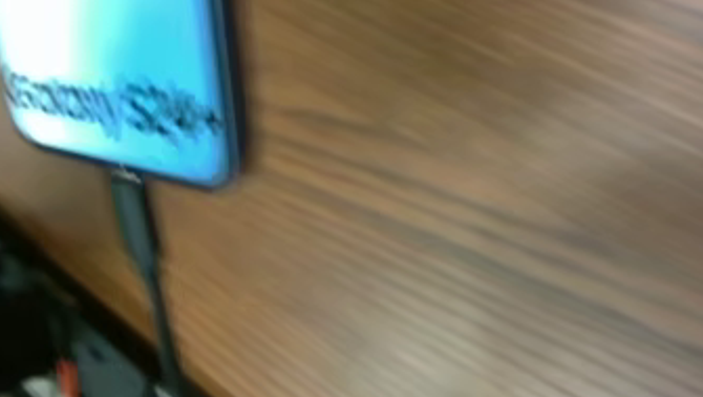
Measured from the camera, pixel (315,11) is 33.4 cm away.
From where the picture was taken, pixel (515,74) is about 29.6 cm away.
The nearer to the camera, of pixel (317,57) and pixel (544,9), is pixel (544,9).
